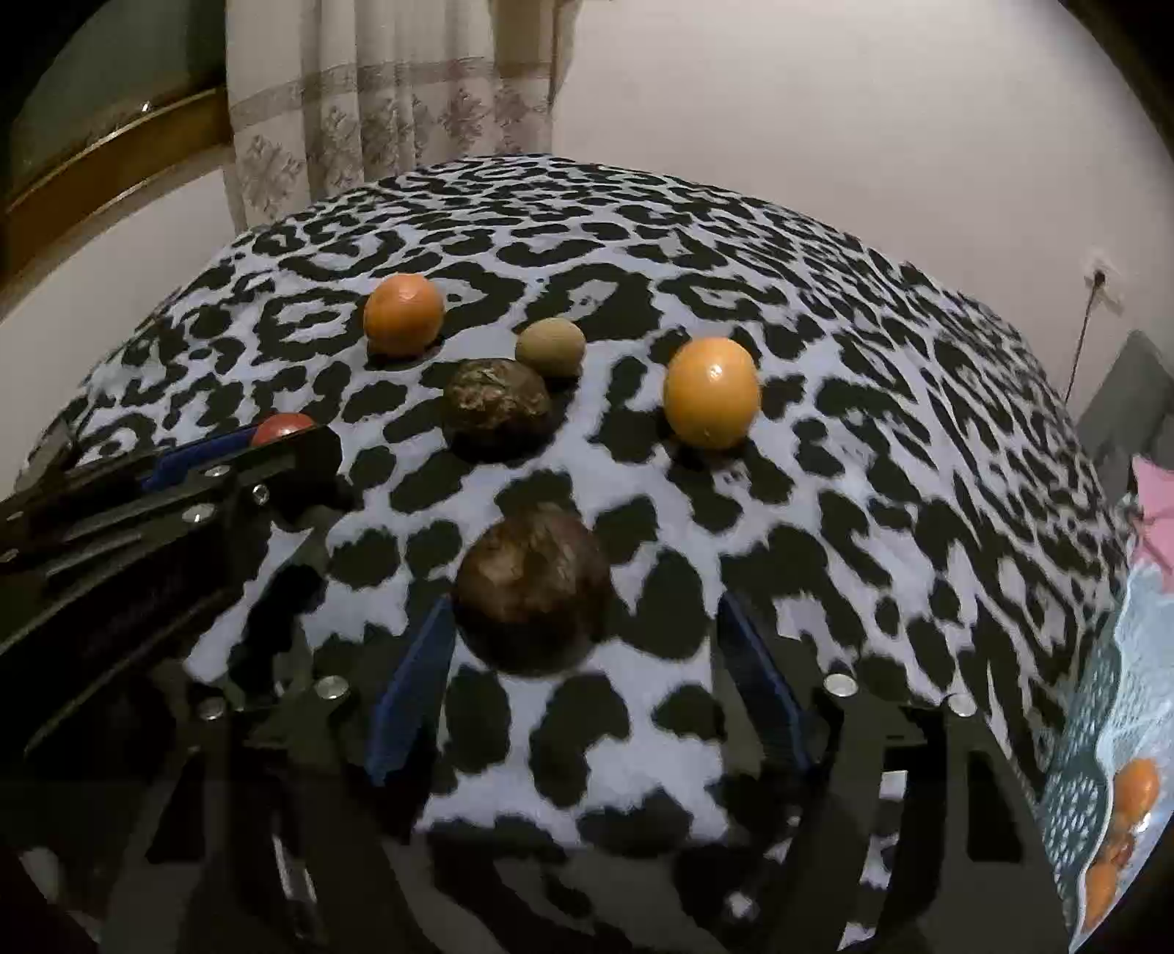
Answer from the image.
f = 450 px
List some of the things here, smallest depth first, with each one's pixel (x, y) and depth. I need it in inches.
dark brown round fruit: [532, 592]; 4.1 in
red round fruit: [278, 425]; 4.7 in
orange fruit: [711, 393]; 5.8 in
dark brown round fruit: [493, 406]; 5.8 in
small tan round fruit: [555, 346]; 6.8 in
orange fruit: [403, 315]; 6.8 in

